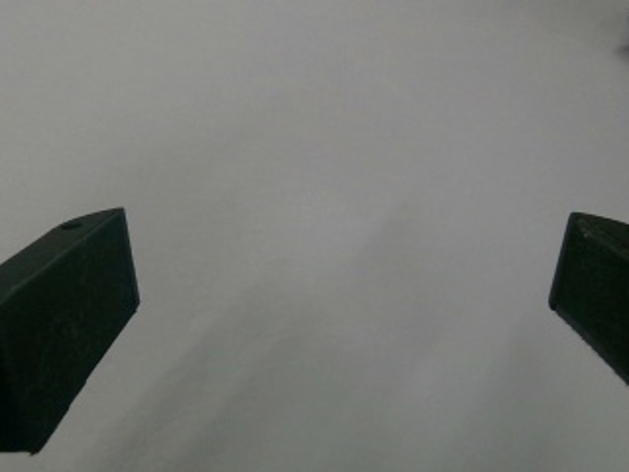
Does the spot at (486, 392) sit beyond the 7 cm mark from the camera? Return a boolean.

true

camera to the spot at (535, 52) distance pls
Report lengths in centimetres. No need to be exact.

around 22 cm

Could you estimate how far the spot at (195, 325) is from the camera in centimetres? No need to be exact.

around 14 cm

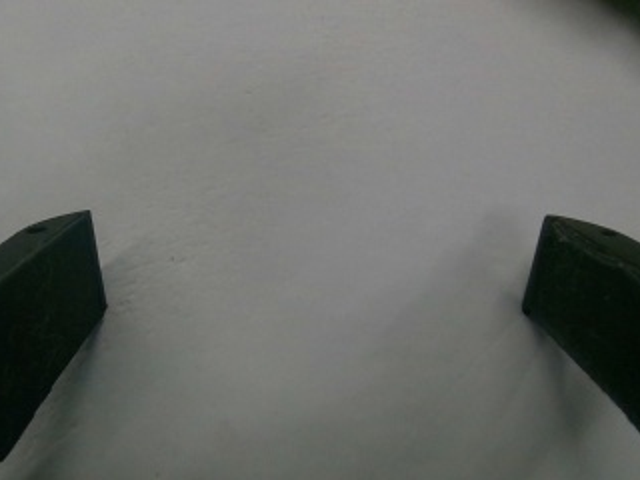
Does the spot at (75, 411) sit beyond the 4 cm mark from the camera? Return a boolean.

true

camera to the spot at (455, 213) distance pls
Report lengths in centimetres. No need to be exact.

around 11 cm

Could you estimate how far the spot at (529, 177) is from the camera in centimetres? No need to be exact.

around 12 cm

